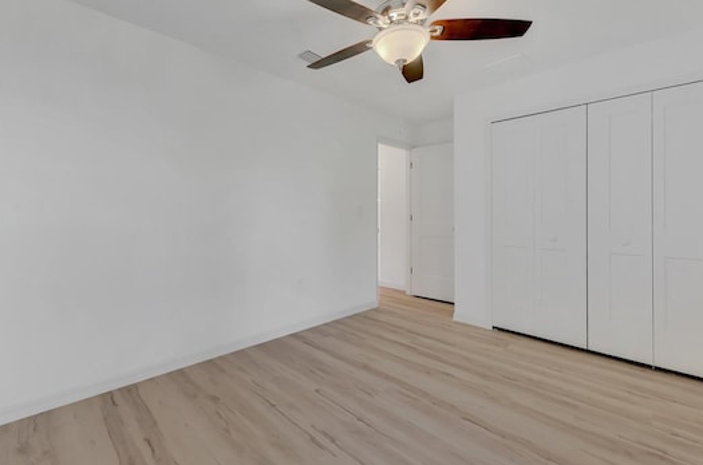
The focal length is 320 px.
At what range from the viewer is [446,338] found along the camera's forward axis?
128 inches

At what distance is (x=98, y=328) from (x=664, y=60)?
454 cm

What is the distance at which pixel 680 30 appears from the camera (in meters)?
2.43

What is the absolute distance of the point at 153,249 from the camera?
2339mm

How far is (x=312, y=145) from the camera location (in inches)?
136

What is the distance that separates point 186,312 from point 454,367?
2.18 meters

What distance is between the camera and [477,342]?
3177 mm

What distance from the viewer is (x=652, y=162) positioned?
8.63 feet

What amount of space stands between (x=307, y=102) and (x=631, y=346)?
11.8 feet

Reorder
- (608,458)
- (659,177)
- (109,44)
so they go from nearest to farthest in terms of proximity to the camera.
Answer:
(608,458) < (109,44) < (659,177)

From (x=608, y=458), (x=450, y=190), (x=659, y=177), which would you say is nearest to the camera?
(x=608, y=458)

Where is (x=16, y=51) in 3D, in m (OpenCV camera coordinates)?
(-2.00, -1.08, 1.75)

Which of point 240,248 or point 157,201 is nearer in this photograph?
point 157,201

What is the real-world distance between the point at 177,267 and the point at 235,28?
6.07 ft

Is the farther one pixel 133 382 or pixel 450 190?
pixel 450 190

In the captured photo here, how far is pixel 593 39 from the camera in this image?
2527 millimetres

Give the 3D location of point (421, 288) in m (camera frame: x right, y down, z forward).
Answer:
(0.99, 0.80, 4.79)

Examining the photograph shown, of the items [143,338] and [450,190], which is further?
[450,190]

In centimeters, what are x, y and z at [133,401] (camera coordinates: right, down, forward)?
(-143, 109, 207)

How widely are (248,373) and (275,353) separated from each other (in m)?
0.39

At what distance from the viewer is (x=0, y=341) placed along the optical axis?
1.77m

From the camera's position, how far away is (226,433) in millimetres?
1810

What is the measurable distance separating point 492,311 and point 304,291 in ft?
6.53
